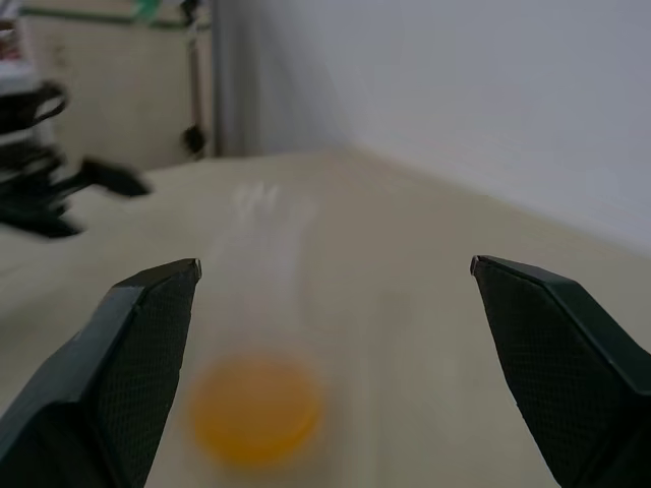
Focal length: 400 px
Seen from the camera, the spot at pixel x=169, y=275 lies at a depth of 3.3 inches.
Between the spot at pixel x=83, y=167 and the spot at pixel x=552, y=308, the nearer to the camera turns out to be the spot at pixel x=552, y=308.
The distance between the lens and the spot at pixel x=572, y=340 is 2.6 inches.
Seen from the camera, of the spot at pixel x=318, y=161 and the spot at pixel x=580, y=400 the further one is the spot at pixel x=318, y=161.
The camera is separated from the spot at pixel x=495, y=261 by 3.6 inches.
